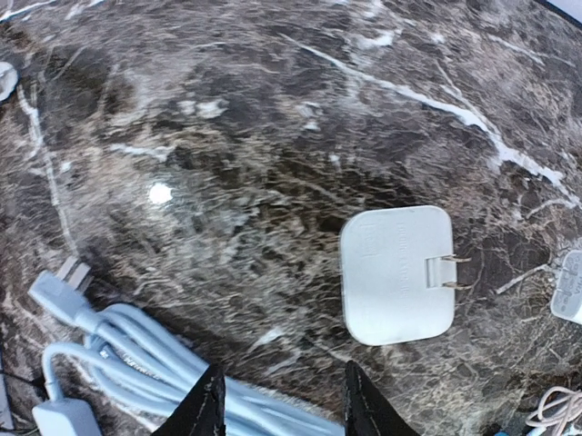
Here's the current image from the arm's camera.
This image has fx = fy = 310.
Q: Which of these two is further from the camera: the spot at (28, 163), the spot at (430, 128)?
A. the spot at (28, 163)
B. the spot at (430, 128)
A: A
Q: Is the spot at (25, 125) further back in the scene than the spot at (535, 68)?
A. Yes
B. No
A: A
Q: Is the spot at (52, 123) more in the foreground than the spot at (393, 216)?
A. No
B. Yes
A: A
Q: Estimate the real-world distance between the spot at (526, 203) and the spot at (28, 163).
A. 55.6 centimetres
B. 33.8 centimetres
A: B
